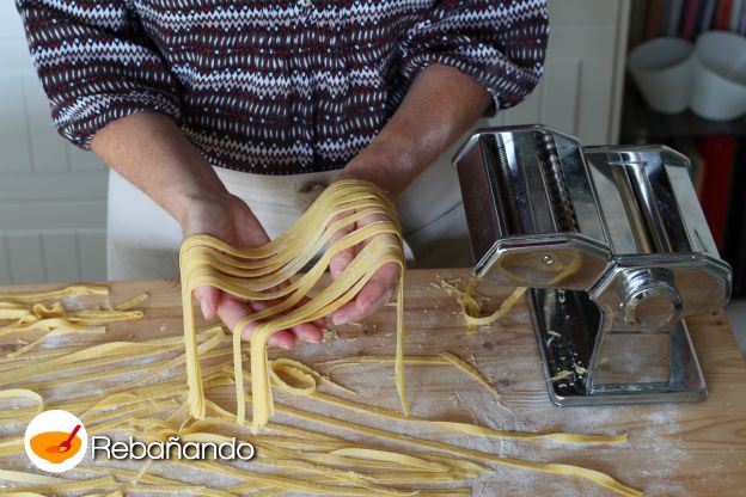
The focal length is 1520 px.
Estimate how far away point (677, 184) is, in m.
1.284
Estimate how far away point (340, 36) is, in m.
1.414
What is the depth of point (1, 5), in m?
1.933
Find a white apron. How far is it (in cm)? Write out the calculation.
Position in the image: (279, 210)
Edge pixels: (106, 232), (462, 210)
Size in the image = sqrt((462 - 106)^2 + (232 - 210)^2) = 357 px
Physical size ≈ 36.5 cm
Depth = focal length * physical size / size in the image = 1520 * 36.5 / 357 = 155.4 cm
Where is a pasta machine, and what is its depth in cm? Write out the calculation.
Position in the image: (597, 259)
Edge pixels: (501, 128), (697, 398)
Size in the image = sqrt((697 - 501)^2 + (398 - 128)^2) = 334 px
Physical size ≈ 27.5 cm
Depth = focal length * physical size / size in the image = 1520 * 27.5 / 334 = 125.1 cm
